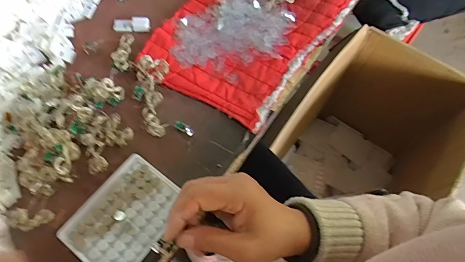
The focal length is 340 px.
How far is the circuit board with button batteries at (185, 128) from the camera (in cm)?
45.9
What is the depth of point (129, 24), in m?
0.539
